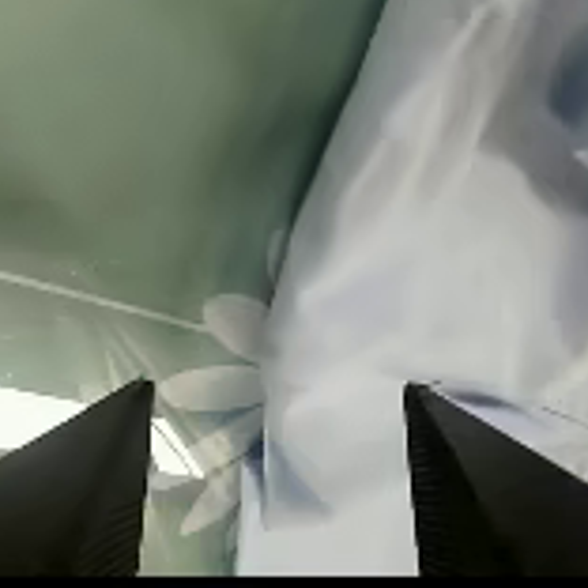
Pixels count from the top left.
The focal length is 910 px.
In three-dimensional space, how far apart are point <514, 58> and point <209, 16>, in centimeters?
My estimate is 8.8 cm.
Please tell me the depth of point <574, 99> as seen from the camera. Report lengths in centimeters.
Estimated at 24.6 cm.
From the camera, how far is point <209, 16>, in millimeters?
About 173 mm from the camera.
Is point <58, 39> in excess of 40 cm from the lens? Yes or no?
no
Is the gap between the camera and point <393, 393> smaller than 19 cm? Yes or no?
no
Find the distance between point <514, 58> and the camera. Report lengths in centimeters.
About 22.5 cm.
